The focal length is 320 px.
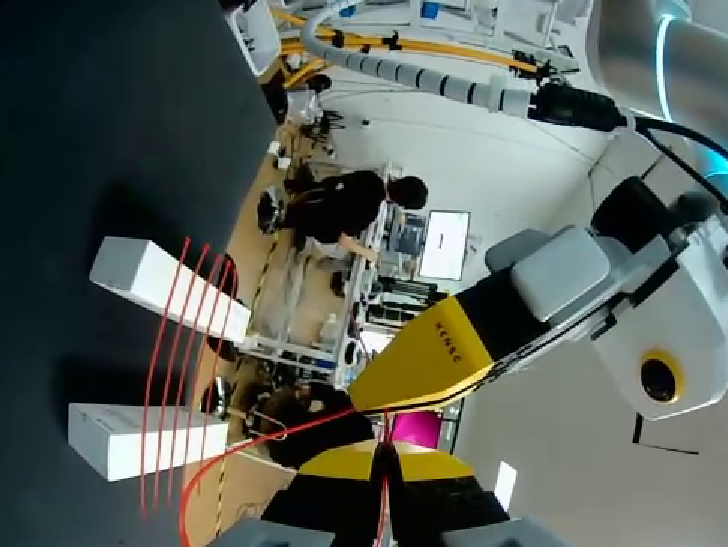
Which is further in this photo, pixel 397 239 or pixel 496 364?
pixel 397 239

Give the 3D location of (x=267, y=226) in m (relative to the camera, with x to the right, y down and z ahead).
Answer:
(-0.698, -0.351, 2.217)

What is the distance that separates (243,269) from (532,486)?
321.6cm

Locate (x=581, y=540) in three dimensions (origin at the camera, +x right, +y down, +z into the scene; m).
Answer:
(1.468, 1.781, 1.165)

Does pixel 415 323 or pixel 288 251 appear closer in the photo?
pixel 415 323

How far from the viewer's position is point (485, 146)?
2662mm

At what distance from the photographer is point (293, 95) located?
6.015 ft

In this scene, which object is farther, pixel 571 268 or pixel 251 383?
pixel 251 383

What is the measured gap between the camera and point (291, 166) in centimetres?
238.2

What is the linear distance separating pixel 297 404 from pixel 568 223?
124.24 inches

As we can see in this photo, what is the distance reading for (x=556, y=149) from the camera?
2352 mm

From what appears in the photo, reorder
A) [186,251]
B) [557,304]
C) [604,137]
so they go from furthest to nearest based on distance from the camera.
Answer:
[604,137] → [186,251] → [557,304]

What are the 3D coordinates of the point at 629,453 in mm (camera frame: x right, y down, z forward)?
(1591, 1035, 1153)

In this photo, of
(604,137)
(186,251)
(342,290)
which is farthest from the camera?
(342,290)

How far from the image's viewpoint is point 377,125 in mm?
2778

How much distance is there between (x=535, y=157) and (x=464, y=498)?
3.186 m

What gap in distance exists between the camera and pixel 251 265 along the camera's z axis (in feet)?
6.975

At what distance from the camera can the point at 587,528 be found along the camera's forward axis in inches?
46.57

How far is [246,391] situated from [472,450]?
427.0 centimetres

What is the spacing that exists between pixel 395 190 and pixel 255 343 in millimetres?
1244

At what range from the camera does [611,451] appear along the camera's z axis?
1.339 m

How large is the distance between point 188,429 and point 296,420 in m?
1.318

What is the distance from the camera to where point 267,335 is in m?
2.519
